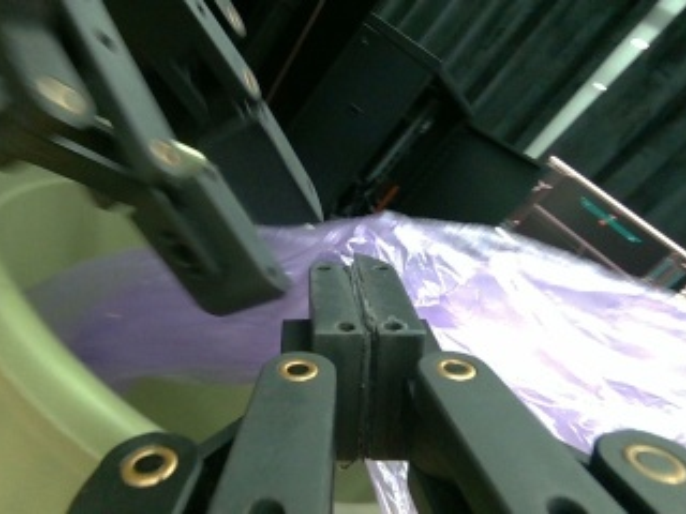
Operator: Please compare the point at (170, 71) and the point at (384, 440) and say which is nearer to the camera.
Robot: The point at (384, 440).
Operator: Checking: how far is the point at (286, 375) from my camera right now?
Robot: ~6.5 cm.
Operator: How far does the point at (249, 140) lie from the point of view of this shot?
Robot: ~14.1 cm.
